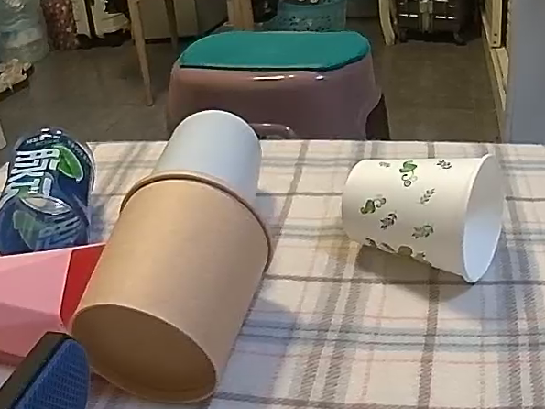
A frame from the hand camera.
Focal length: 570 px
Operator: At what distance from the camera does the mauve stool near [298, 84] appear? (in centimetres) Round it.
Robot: 80 centimetres
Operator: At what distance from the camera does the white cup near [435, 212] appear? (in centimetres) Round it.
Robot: 30 centimetres
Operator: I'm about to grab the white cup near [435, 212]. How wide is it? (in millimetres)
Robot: 60 millimetres
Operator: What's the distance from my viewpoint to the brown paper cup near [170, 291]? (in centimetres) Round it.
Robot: 23 centimetres
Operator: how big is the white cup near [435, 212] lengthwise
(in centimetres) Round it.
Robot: 10 centimetres
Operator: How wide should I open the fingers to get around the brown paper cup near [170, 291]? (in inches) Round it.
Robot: 3 inches
